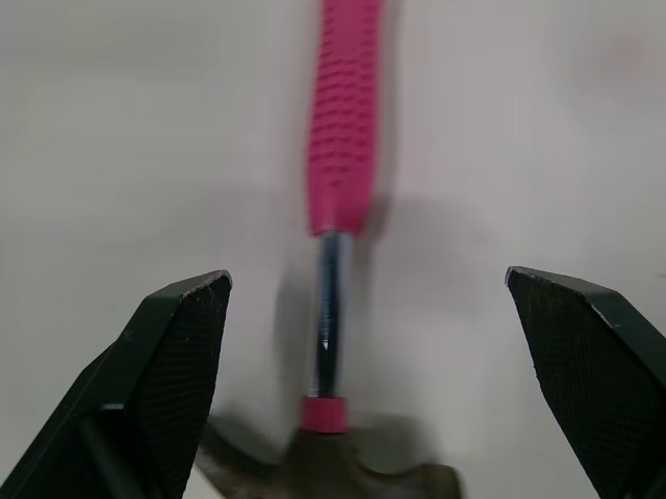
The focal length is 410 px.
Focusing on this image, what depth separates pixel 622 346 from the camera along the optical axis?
6.2cm

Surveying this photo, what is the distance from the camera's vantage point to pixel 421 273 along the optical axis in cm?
11.8

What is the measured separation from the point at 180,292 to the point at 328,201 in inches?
2.14

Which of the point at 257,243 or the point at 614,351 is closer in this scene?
the point at 614,351

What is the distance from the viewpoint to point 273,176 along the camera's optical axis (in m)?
0.126

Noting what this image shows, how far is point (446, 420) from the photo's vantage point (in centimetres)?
10.7

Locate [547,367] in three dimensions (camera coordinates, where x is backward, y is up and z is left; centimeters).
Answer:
(-8.4, -2.5, -4.4)

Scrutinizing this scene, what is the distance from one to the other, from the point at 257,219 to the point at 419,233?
0.160ft

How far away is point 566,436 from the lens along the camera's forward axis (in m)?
0.077

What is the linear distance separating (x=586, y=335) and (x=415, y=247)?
0.056 m

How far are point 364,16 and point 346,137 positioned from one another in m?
0.050

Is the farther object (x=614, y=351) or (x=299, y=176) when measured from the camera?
(x=299, y=176)

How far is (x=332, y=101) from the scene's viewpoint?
12.7 cm

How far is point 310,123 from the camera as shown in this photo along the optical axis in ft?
0.443

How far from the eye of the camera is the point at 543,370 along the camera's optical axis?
85 millimetres

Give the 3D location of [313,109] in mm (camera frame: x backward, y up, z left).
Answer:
(-129, 44, 7)

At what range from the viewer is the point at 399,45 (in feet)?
0.459

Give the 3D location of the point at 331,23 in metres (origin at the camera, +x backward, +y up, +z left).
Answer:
(-0.135, 0.075, 0.002)

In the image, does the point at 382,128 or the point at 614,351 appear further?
the point at 382,128

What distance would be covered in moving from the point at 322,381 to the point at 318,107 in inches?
3.23

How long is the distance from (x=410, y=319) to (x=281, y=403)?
0.042 metres
